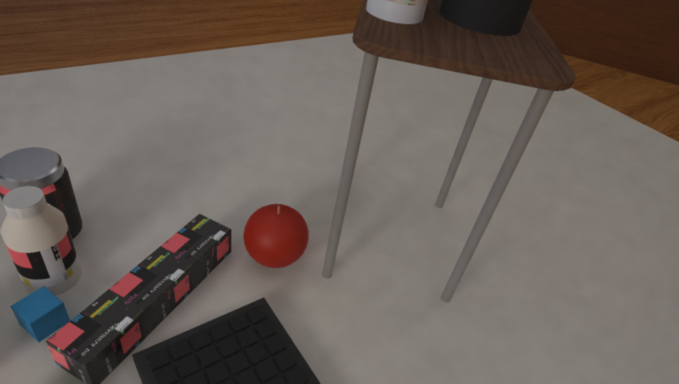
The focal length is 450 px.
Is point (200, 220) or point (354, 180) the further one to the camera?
point (354, 180)

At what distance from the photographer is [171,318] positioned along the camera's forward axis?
445 millimetres

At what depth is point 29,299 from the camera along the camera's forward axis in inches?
15.94

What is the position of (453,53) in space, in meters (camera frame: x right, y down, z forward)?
(0.086, -0.105, 0.339)

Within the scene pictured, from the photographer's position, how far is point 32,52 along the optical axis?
2.119m

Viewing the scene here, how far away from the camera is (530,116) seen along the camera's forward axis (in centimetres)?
36.3

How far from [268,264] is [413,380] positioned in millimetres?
188

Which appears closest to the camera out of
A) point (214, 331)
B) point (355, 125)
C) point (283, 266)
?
point (355, 125)

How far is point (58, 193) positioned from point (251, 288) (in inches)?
8.53

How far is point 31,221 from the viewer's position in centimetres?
39.4

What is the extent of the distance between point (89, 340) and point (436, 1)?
441 mm

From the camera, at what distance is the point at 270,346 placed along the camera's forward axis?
0.419m

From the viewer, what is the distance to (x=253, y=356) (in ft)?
1.341

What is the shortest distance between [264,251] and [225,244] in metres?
0.054

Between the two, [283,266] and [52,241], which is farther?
[283,266]

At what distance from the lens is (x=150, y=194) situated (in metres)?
0.576

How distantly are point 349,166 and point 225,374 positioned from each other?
21.3 centimetres

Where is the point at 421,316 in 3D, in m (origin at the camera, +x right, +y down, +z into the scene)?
(0.090, 0.136, 0.492)

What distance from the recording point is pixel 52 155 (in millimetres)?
457

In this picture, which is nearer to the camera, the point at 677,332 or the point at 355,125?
the point at 355,125

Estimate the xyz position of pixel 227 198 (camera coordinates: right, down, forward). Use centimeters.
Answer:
(-14.8, 0.8, 59.3)

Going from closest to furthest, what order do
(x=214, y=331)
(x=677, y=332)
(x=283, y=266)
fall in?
(x=214, y=331)
(x=283, y=266)
(x=677, y=332)

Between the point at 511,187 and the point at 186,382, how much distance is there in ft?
1.788
